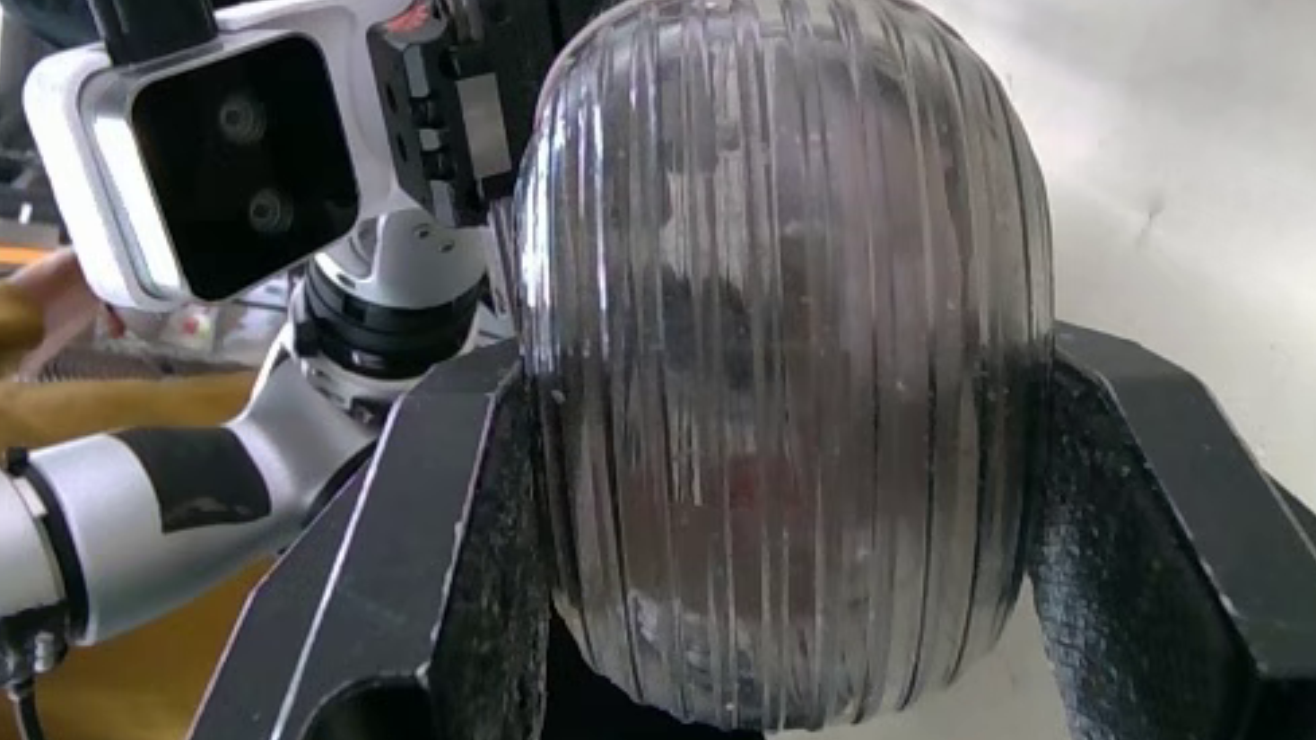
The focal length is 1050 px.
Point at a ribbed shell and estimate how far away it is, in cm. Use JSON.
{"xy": [779, 324], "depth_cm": 7.7}
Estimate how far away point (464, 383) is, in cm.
8.3
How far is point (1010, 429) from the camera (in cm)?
8.3
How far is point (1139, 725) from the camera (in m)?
0.07
